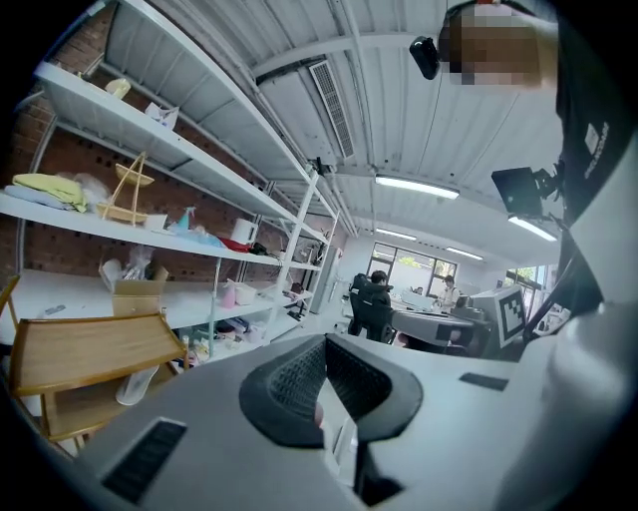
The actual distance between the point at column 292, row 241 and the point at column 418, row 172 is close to 218 cm.
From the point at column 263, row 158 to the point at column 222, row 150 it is 39 cm.
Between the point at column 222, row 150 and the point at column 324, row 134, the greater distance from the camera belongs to the point at column 324, row 134.
